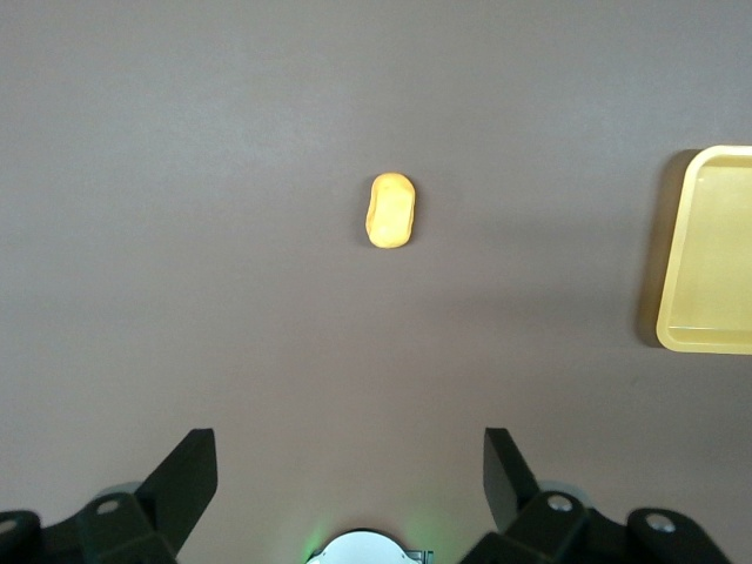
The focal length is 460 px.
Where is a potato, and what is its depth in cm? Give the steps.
Position in the image: (391, 210)
Edge pixels: (386, 248), (396, 173)
Apparent size = √((396 - 386)² + (248 - 173)²) = 76 px
Real size ≈ 9.1 cm
Depth = focal length × real size / apparent size = 460 × 9.1 / 76 = 55.1 cm
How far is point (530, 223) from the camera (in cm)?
59.2
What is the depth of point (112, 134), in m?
0.60
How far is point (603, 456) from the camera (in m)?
0.66
